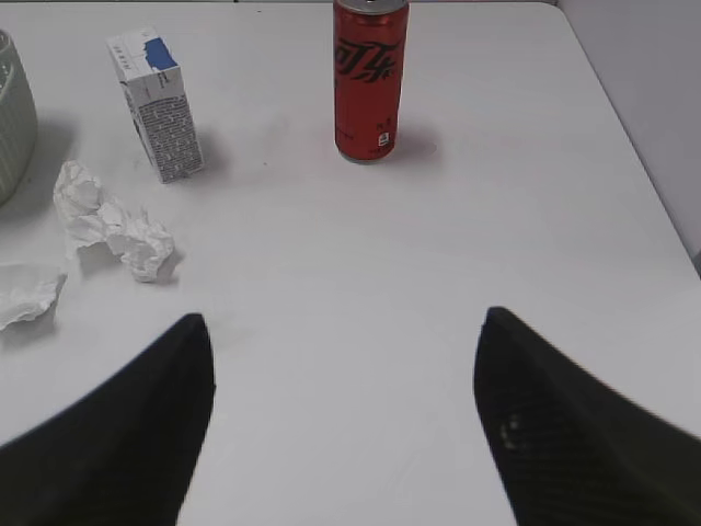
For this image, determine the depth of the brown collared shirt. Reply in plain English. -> I can't spot any brown collared shirt.
Judge whether the can lies more than 60 centimeters away from the camera. -> Nope
How far back from the lens is pixel (146, 426)? Reply in plain English. -> Its depth is about 8.5 centimeters.
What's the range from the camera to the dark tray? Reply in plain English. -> There isn't a dark tray in this view.
How far does pixel (26, 328) sit from pixel (244, 277)? Reply in plain English. -> About 15.0 centimeters apart.
